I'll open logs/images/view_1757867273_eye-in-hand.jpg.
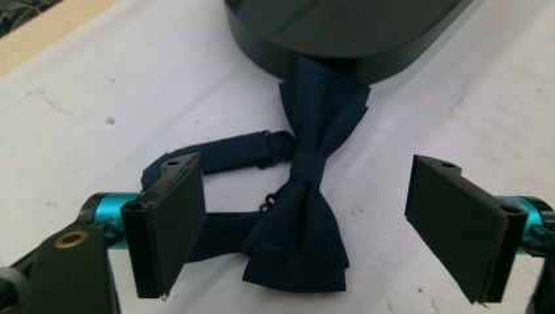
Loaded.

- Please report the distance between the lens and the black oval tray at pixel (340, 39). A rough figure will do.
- 6 in.
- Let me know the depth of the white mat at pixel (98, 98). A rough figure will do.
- 8 in.
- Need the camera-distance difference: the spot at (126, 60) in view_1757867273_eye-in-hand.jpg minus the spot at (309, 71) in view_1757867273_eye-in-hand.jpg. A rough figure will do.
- 2 in.
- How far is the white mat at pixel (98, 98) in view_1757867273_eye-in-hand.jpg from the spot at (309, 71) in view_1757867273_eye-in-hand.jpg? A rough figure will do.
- 6 in.
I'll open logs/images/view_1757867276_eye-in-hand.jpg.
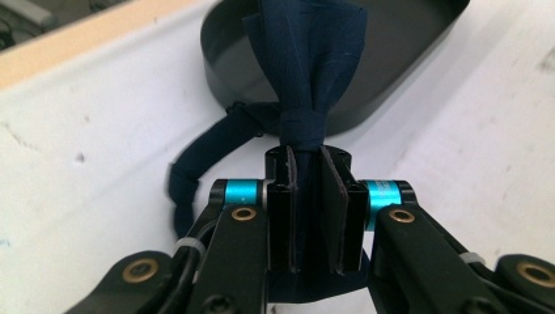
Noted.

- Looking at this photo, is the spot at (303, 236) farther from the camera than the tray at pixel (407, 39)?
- No.
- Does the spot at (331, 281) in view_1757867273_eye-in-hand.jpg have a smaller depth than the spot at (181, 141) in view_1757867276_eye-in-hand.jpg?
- Yes.
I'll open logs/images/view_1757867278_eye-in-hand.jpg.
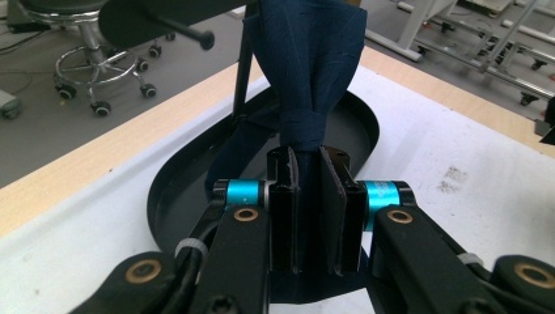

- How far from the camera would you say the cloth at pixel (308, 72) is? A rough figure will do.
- 4 in.
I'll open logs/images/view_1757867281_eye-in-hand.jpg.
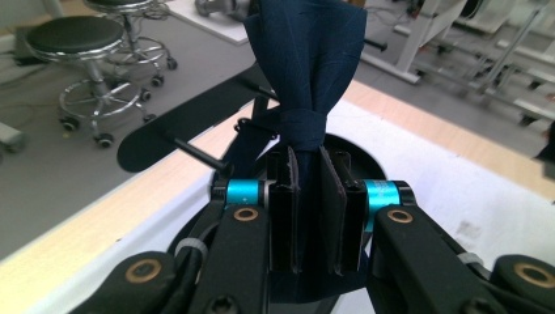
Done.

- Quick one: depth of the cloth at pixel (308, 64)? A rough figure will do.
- 4 in.
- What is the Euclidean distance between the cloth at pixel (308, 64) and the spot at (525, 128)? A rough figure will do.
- 81 in.
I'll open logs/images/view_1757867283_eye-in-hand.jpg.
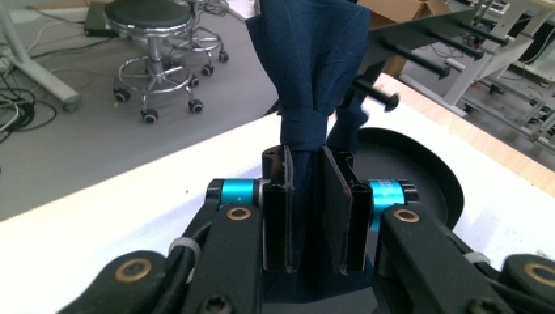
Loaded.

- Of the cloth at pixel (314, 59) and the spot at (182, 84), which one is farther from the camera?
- The spot at (182, 84).
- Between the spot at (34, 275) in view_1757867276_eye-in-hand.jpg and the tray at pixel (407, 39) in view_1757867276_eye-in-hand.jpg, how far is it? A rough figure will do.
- 13 in.
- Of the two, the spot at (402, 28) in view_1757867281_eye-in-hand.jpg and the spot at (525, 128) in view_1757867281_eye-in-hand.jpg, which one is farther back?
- The spot at (402, 28) in view_1757867281_eye-in-hand.jpg.
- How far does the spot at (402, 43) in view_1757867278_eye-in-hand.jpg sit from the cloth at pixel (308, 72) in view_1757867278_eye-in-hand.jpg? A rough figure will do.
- 81 in.
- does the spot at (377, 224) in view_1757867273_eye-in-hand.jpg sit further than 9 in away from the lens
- No.
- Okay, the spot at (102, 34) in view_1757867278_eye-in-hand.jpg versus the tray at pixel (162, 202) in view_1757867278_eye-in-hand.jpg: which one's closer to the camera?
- The spot at (102, 34) in view_1757867278_eye-in-hand.jpg.
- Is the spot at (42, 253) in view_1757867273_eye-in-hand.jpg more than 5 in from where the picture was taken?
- No.
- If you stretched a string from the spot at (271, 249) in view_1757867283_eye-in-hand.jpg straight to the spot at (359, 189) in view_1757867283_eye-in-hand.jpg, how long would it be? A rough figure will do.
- 1 in.
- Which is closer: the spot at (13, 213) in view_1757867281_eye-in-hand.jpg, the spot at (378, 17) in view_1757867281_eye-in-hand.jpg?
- The spot at (13, 213) in view_1757867281_eye-in-hand.jpg.
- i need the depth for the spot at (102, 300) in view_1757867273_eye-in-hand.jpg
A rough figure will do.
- 2 in.
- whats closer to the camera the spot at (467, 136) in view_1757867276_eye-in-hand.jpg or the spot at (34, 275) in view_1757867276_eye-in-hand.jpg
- The spot at (34, 275) in view_1757867276_eye-in-hand.jpg.
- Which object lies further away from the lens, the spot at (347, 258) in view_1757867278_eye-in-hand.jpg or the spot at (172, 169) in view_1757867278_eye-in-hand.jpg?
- The spot at (172, 169) in view_1757867278_eye-in-hand.jpg.
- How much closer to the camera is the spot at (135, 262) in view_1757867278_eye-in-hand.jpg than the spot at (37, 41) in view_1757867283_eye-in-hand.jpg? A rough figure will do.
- 57 in.
